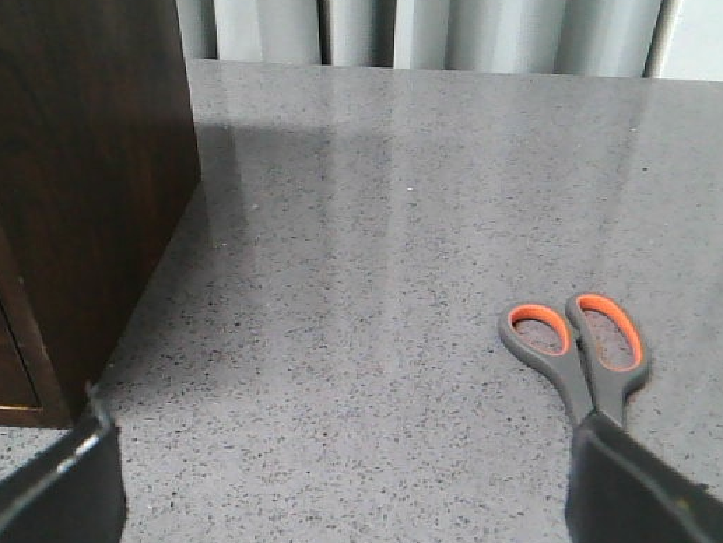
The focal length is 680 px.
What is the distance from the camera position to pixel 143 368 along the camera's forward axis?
37.0 centimetres

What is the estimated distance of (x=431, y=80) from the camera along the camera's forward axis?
69.1cm

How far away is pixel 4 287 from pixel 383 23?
1.755ft

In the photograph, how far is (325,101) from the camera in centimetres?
65.0

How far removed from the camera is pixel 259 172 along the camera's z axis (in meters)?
0.544

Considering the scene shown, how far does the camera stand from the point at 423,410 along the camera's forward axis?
0.350 m

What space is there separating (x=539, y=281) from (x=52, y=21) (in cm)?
30.4

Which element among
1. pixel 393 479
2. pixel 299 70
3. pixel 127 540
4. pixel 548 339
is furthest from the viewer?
pixel 299 70

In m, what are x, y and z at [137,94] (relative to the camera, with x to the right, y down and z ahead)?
(-0.128, -0.101, 0.392)

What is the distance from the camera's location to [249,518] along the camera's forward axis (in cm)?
30.0

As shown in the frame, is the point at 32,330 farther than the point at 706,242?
No

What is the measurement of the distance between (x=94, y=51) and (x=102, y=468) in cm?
28.3

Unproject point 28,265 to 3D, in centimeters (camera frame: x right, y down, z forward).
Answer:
(-13.9, -0.3, 28.6)

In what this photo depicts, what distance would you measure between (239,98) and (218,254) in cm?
25.1

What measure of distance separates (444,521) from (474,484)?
0.025 m

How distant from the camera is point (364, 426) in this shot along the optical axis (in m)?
0.341

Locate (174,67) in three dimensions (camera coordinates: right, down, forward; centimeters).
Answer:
(-12.4, -13.4, 45.4)

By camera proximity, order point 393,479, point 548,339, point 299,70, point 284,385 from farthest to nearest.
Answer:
point 299,70, point 548,339, point 284,385, point 393,479

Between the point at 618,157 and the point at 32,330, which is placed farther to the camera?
the point at 618,157

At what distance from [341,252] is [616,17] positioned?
415mm

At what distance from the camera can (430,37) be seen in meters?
0.707

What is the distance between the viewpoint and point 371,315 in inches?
16.07
